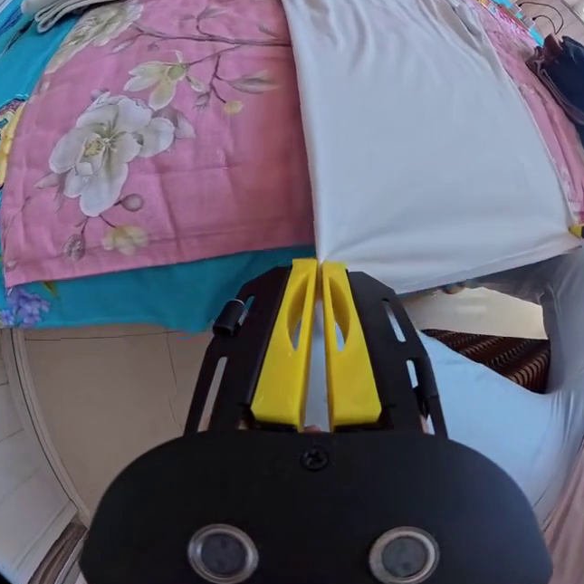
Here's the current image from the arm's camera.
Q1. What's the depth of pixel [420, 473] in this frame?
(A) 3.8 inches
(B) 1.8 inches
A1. (B) 1.8 inches

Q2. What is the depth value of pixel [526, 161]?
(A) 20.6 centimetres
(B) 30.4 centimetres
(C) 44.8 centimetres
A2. (B) 30.4 centimetres

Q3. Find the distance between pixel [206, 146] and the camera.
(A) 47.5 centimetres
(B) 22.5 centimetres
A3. (B) 22.5 centimetres

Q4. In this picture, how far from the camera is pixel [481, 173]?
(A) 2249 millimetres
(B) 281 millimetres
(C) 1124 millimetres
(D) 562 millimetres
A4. (B) 281 millimetres

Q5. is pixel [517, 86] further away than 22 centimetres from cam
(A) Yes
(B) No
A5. (A) Yes

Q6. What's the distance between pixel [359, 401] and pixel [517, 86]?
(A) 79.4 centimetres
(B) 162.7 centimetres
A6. (A) 79.4 centimetres

